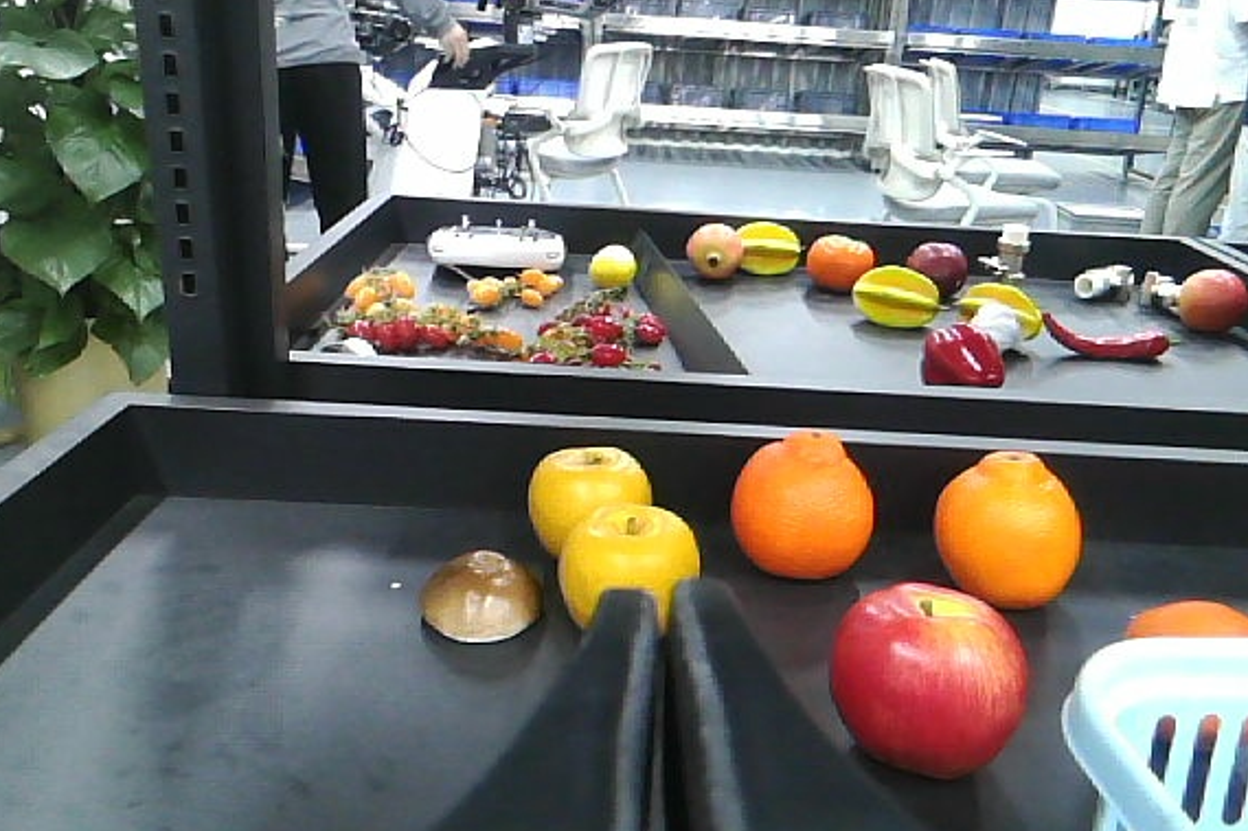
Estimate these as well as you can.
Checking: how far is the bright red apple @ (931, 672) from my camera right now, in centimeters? Maybe 50.3 cm.
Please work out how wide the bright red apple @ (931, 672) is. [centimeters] About 9.1 cm, judging by the image.
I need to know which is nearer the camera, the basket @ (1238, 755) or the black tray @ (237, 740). The basket is closer.
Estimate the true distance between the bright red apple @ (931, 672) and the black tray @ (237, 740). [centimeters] Straight line: 32.9 cm.
